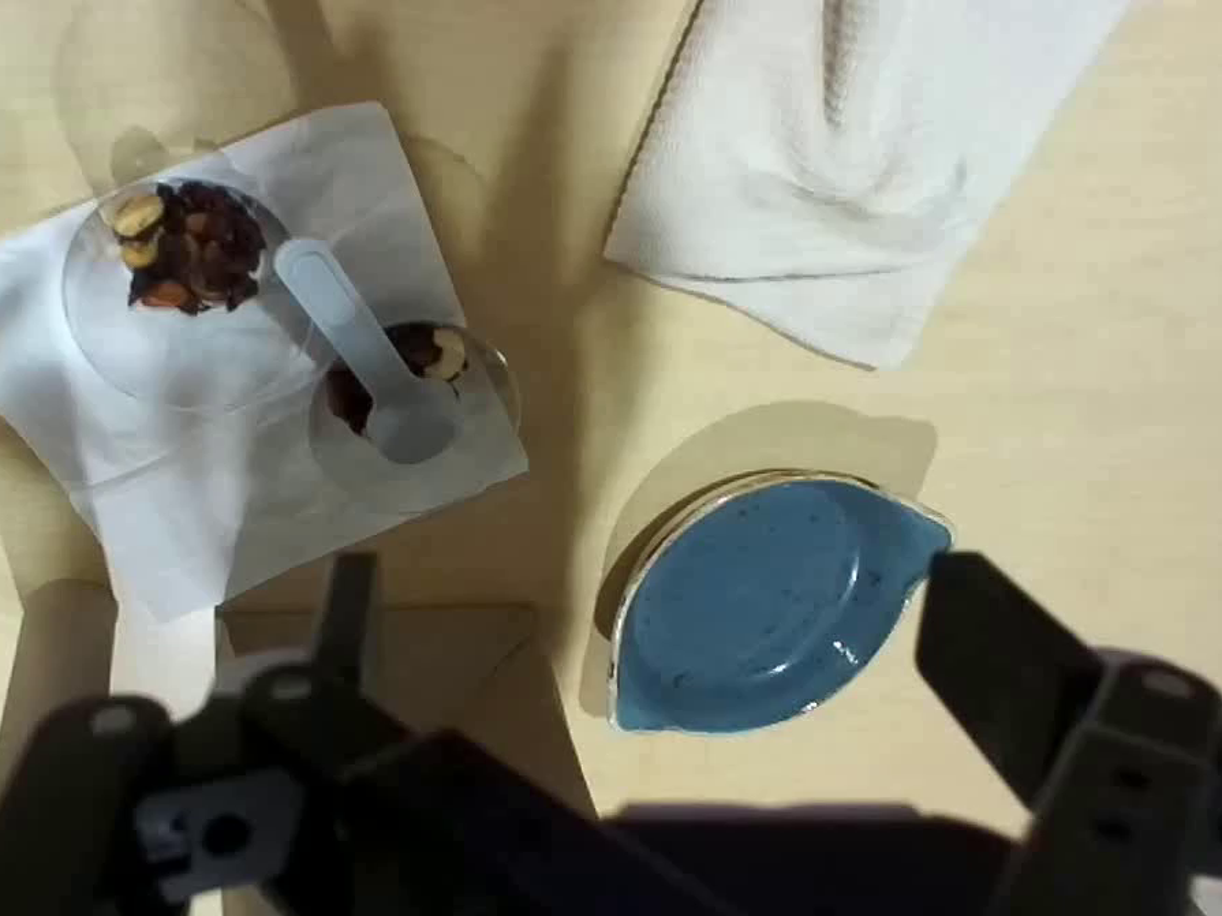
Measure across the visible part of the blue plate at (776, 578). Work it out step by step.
Physical span ≈ 18.0 cm
Edge pixels: (675, 730), (848, 476)
Span in pixels = √((848 - 675)² + (730 - 476)²) = 307 px
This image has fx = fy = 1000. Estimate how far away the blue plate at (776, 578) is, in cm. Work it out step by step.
Distance from the camera = focal length × physical span / span in pixels = 1000 × 18.0 / 307 = 58.6 cm
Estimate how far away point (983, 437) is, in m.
0.580
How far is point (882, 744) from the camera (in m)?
0.706
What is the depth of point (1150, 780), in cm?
9.2
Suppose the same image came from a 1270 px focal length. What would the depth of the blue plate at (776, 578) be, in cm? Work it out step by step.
Distance from the camera = focal length × physical span / span in pixels = 1270 × 18.0 / 307 = 74.5 cm
